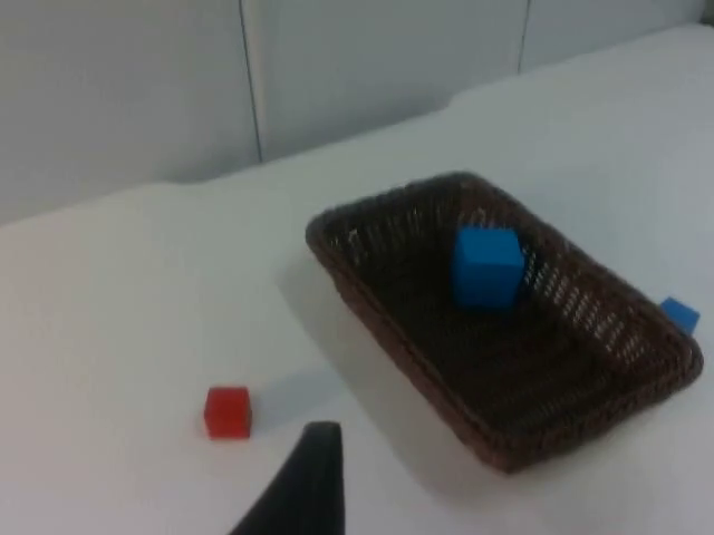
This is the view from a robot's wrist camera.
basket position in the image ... (378, 324)
